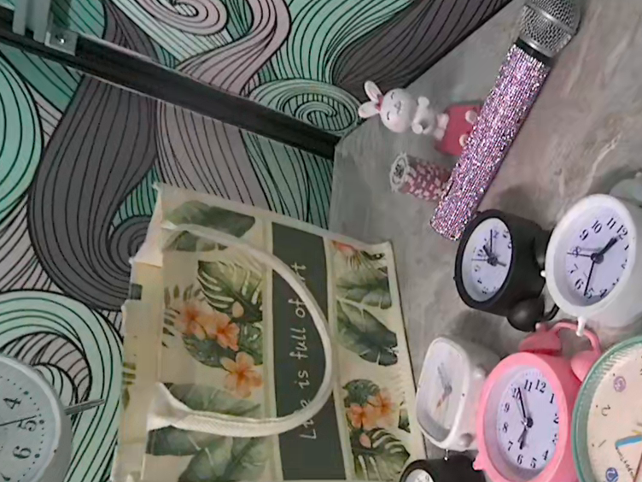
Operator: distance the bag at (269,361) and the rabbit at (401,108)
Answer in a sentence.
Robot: The vector from the bag at (269,361) to the rabbit at (401,108) has a length of 27.9 cm.
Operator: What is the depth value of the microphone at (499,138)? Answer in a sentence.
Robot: The estimated depth of the microphone at (499,138) from the camera is 54.6 cm.
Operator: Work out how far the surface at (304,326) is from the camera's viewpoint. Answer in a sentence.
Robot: The distance from the camera to the surface at (304,326) is 62.0 cm.
